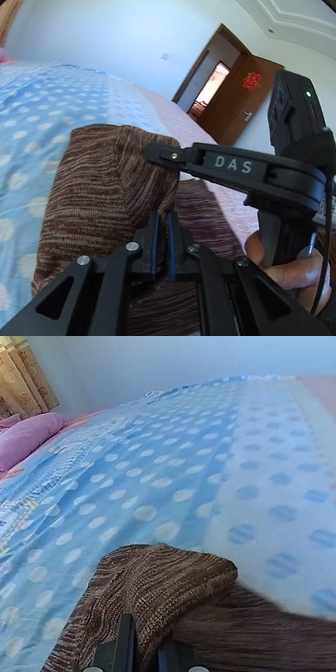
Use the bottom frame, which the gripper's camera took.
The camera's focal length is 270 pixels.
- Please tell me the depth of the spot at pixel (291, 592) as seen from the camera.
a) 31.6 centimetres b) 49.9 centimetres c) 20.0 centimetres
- c)
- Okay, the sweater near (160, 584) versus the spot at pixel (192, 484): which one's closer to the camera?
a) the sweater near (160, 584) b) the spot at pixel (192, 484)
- a)
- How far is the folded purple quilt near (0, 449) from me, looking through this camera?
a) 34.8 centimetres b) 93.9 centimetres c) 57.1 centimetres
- b)
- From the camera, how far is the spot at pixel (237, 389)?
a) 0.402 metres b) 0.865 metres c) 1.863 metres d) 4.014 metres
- b)
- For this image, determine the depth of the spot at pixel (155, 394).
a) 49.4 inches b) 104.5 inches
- a)
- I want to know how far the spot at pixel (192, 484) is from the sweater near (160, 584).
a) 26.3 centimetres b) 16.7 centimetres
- a)
